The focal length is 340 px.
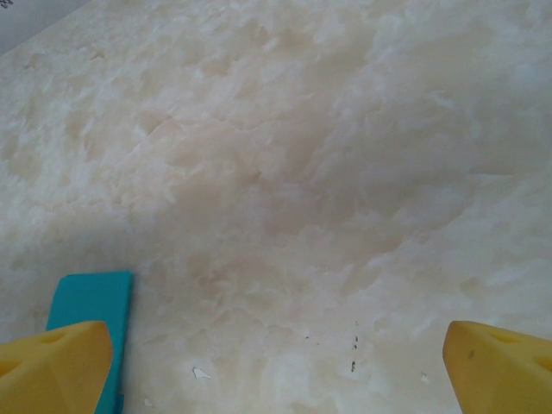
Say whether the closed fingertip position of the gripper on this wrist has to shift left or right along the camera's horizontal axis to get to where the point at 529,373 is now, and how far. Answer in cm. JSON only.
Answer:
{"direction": "right", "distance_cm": 4.8}

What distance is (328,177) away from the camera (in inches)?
9.80

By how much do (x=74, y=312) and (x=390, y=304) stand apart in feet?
0.897

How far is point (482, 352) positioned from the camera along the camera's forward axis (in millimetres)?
78

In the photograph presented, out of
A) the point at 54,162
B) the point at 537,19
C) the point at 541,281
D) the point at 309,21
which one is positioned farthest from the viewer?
the point at 54,162

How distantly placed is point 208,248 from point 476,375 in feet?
0.723

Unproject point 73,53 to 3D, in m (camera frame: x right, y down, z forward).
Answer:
(-0.275, -0.213, 0.456)

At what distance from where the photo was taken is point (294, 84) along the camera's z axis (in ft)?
0.937

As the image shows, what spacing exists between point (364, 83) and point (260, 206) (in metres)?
0.124

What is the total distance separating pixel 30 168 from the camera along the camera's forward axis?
0.422 metres

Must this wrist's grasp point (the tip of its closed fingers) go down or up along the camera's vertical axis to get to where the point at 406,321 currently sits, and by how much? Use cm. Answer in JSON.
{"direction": "down", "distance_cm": 3.1}

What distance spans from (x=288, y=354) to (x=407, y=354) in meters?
0.075

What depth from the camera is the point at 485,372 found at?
78mm

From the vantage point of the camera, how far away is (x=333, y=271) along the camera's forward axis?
228mm

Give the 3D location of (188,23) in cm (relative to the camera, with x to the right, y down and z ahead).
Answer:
(-9.6, -20.5, 36.9)

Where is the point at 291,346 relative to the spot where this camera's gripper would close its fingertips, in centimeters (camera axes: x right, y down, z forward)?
(1.0, 5.5, 13.2)

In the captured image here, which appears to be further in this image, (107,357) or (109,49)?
(109,49)

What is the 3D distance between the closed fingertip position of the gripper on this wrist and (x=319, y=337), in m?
0.138

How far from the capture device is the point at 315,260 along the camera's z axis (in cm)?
23.5

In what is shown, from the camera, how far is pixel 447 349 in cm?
9.4

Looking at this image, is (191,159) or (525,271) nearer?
(525,271)

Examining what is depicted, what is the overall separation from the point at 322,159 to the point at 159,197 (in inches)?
6.14

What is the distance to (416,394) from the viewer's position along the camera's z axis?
0.189 metres

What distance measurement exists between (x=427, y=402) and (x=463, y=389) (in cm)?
12.2

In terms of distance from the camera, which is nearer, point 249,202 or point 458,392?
point 458,392

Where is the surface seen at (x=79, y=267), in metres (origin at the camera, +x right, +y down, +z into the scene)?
(-0.194, 0.056, 0.333)

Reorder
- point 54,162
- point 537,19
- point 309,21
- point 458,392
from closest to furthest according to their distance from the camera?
point 458,392
point 537,19
point 309,21
point 54,162
